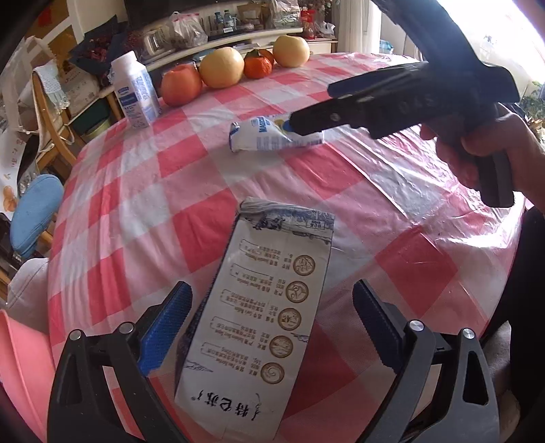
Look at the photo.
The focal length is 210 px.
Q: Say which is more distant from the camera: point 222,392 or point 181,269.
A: point 181,269
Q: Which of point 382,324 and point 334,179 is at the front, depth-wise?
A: point 382,324
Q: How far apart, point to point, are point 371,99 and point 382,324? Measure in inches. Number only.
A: 4
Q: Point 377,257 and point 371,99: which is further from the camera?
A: point 377,257
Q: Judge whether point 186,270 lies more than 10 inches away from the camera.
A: No.
